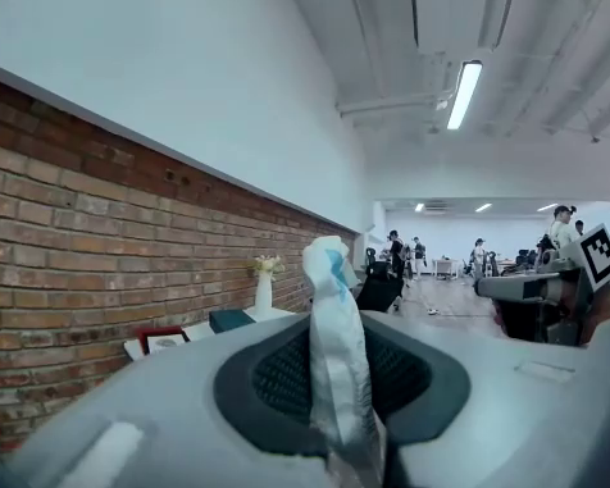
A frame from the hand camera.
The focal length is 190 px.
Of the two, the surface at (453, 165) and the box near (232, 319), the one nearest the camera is the box near (232, 319).
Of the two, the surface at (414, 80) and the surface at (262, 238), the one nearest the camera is the surface at (262, 238).
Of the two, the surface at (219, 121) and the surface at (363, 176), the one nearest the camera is the surface at (219, 121).
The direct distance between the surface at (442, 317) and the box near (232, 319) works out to 3.3 meters.
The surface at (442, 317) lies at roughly 2.7 meters from the camera.
